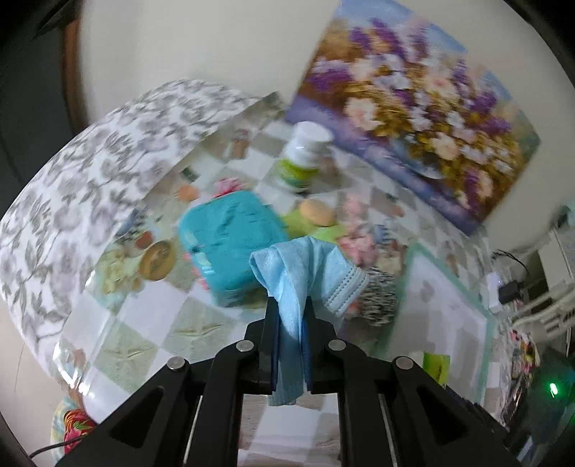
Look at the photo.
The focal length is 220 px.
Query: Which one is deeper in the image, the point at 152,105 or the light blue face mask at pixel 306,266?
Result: point at 152,105
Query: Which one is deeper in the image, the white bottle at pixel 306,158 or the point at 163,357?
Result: white bottle at pixel 306,158
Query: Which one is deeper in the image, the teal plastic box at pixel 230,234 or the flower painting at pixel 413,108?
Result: flower painting
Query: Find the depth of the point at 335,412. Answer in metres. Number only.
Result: 0.195
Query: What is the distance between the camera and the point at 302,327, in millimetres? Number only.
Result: 93
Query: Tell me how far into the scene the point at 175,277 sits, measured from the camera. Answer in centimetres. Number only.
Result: 22.4
